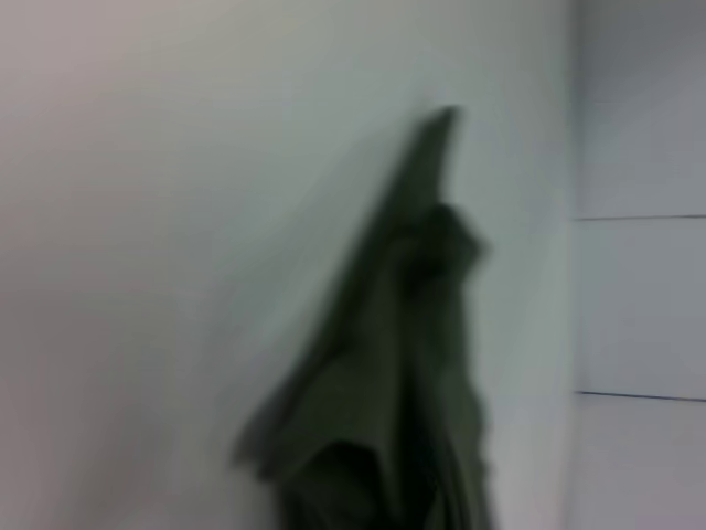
Length of the straight line joining the surface at (x=702, y=46) and the surface at (x=499, y=122) in inches? Round it.
18 in.
Can you estimate how far the surface at (x=31, y=67) is from the surface at (x=585, y=409) in inches? Round it.
48 in.
Which is closer to the camera if you compare the surface at (x=499, y=122) and the surface at (x=75, y=93)?
The surface at (x=75, y=93).
Q: distance between the surface at (x=632, y=45) and the surface at (x=75, y=93) in inches? Round it.
34 in.
